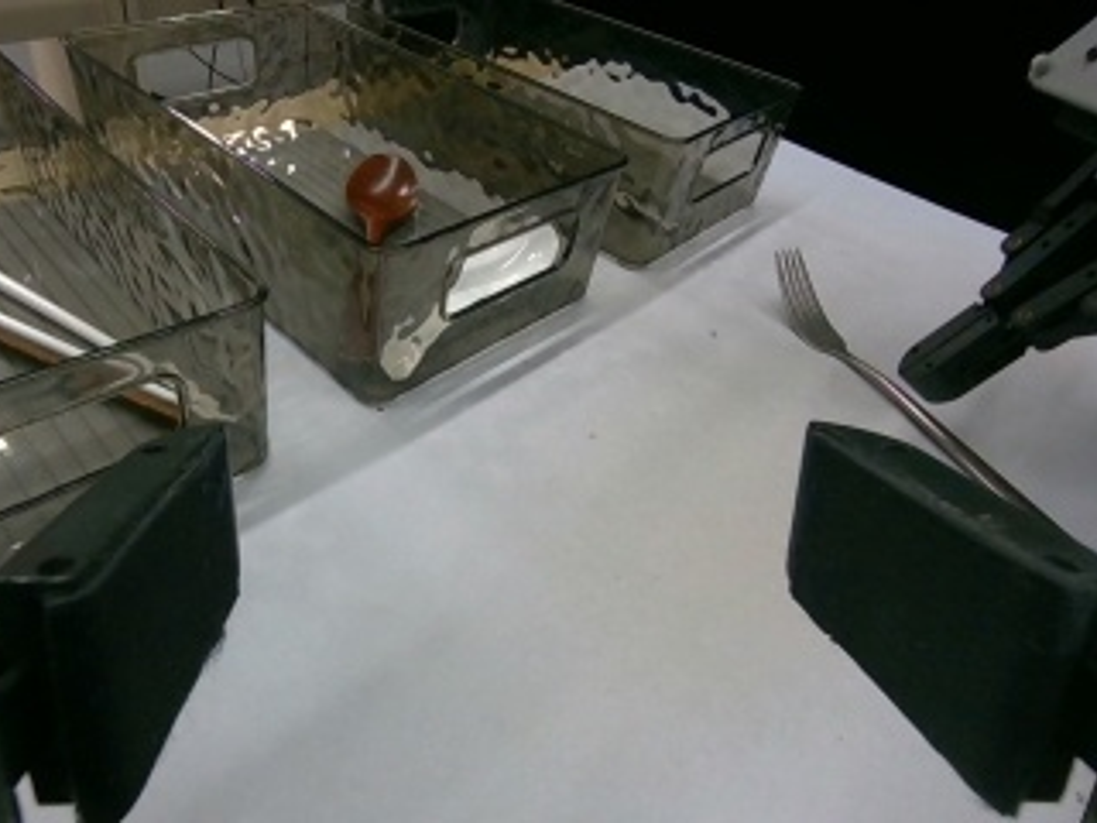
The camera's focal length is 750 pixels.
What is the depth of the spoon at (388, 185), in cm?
41.3
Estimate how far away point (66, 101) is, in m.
0.40
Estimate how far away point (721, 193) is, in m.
0.44
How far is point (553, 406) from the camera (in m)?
0.33
